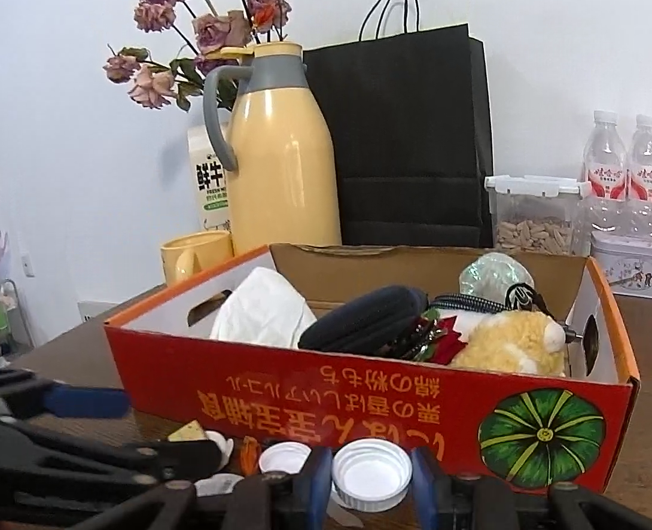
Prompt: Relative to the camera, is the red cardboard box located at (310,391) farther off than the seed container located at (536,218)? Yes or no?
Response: No.

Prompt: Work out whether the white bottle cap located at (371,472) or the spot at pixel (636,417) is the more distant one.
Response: The spot at pixel (636,417).

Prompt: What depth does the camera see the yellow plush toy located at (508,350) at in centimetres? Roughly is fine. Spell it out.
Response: Twenty-two centimetres.

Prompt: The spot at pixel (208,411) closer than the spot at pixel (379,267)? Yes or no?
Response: Yes.

